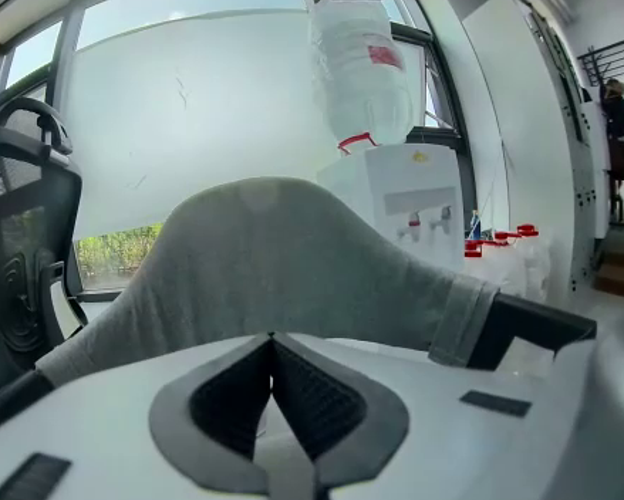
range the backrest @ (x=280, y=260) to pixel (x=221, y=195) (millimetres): 136
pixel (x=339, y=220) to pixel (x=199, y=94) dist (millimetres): 1098
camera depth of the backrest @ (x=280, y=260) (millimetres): 309
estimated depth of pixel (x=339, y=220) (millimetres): 307
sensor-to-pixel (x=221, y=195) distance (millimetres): 297
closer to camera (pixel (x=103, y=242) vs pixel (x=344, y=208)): pixel (x=344, y=208)
